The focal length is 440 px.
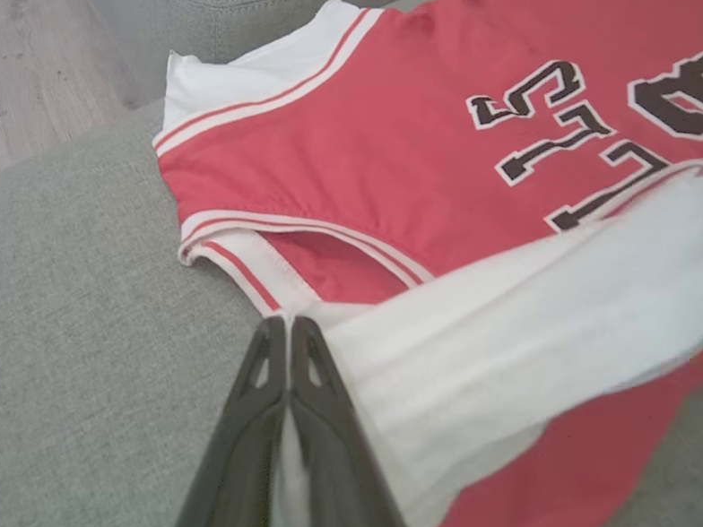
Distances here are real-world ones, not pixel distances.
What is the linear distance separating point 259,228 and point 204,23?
0.30 meters

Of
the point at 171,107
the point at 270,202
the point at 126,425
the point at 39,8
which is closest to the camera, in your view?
the point at 126,425

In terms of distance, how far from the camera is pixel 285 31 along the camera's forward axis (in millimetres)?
396

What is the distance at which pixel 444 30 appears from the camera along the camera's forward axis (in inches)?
10.34

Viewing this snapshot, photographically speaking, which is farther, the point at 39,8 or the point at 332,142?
the point at 39,8

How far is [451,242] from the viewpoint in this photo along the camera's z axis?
0.18 metres

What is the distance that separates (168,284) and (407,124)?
0.443 ft

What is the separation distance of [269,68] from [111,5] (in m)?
0.43

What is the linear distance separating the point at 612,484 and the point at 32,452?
0.20m

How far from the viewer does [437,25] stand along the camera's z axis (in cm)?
26.5

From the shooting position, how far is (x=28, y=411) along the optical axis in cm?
14.7

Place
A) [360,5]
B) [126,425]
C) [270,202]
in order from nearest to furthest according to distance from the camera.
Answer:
[126,425], [270,202], [360,5]

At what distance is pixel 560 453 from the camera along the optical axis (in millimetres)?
140

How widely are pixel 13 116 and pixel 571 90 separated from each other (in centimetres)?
97.4

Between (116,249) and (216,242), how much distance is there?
52 mm

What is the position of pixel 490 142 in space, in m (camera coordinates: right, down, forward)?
(0.062, -0.054, 0.214)

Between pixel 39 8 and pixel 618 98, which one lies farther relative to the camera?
pixel 39 8

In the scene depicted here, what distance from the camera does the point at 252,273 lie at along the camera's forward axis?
17.3 cm

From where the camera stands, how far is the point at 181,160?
0.21 metres

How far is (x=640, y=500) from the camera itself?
0.14 metres

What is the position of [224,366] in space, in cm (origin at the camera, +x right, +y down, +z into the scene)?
(-4.7, 3.8, 15.7)

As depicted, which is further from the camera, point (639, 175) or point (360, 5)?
point (360, 5)

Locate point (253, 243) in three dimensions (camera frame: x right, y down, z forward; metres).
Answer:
(-0.041, -0.009, 0.180)
